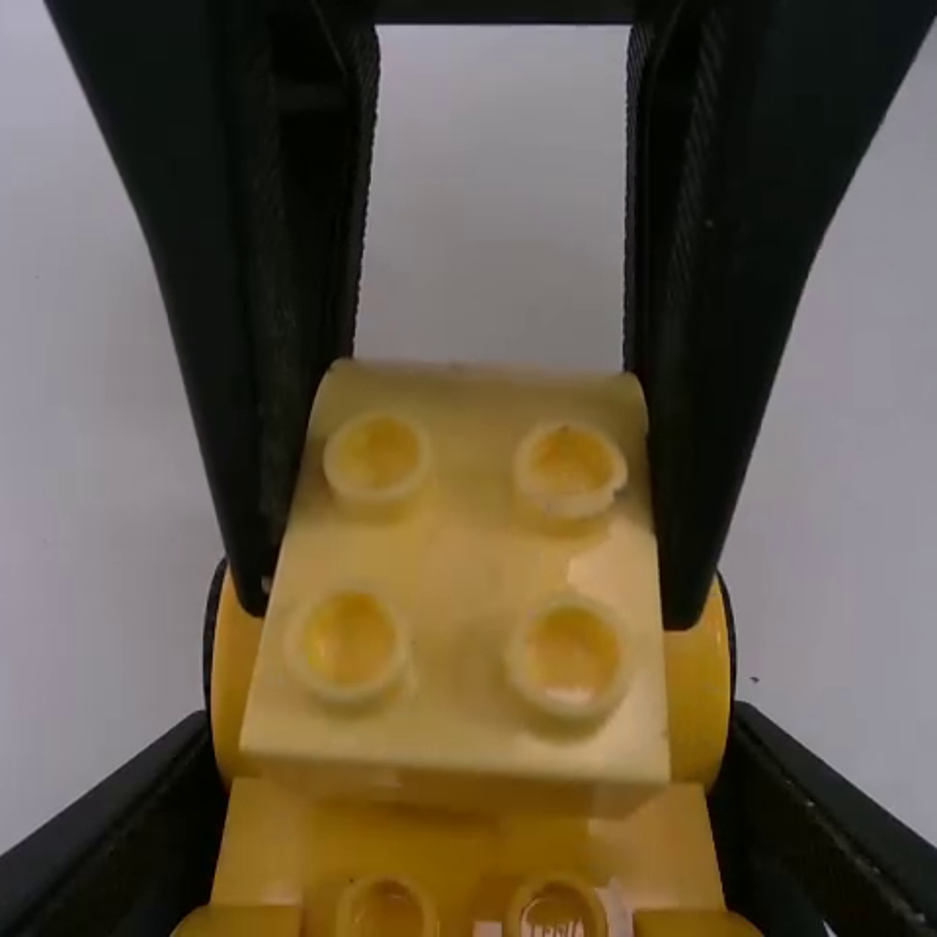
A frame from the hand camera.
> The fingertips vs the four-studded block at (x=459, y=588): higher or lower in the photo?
lower
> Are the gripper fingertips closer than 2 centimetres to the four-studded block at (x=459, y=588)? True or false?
false
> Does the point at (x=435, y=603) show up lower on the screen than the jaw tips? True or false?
false
